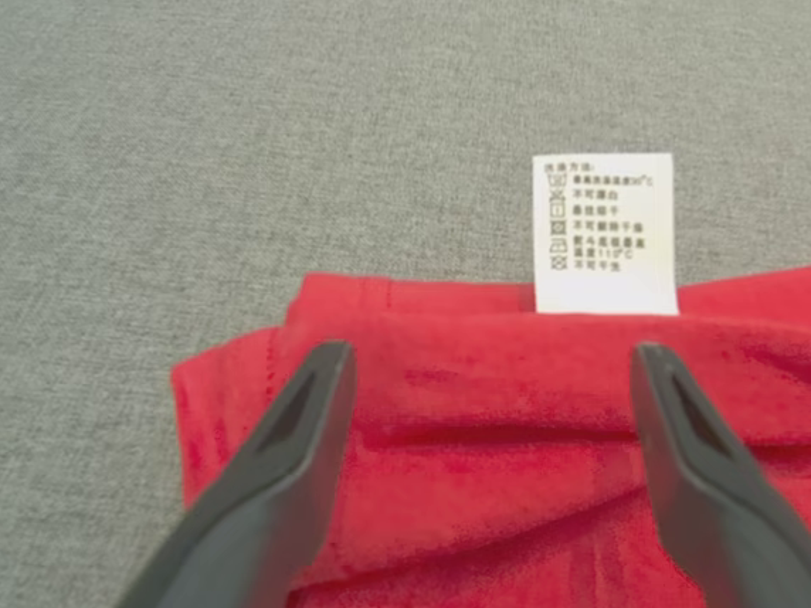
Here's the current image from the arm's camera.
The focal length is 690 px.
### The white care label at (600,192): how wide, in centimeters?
2.5 centimeters

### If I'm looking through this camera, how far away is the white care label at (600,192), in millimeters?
It's about 125 millimeters away.

